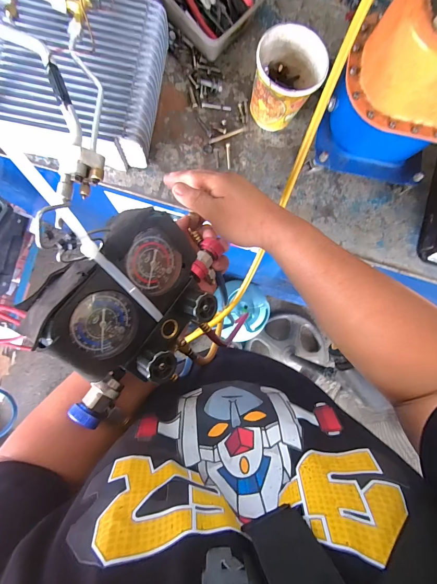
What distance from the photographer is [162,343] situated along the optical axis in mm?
318

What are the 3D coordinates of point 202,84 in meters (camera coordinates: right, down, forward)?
(-0.028, -0.366, 0.521)

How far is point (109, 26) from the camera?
41.6cm

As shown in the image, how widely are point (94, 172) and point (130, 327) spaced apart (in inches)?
8.73

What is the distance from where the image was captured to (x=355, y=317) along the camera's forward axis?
0.999 feet

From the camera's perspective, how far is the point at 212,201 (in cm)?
32.4

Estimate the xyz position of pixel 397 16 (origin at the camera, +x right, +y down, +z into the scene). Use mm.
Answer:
(205, -314, 337)

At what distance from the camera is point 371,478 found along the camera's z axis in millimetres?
197

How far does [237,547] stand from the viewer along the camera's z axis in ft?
0.54

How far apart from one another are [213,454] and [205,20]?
0.64 m

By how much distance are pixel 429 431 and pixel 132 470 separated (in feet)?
0.83

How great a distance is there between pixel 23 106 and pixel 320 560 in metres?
0.59

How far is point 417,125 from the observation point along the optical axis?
409mm

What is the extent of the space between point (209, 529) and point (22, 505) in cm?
19.4

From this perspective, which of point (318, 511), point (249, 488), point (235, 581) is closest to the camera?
point (235, 581)

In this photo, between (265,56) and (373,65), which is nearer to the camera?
(373,65)

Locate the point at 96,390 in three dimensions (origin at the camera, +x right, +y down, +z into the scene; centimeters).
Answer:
(-12.2, 9.9, 29.6)

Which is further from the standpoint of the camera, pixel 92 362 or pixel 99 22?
pixel 99 22

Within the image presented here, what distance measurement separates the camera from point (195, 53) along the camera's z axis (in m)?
0.52

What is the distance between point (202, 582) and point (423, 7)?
52.8 centimetres

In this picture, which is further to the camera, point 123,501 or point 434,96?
point 434,96

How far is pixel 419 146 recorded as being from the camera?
1.608 feet

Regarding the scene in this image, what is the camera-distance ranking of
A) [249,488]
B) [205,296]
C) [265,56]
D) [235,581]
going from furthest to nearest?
1. [265,56]
2. [205,296]
3. [249,488]
4. [235,581]
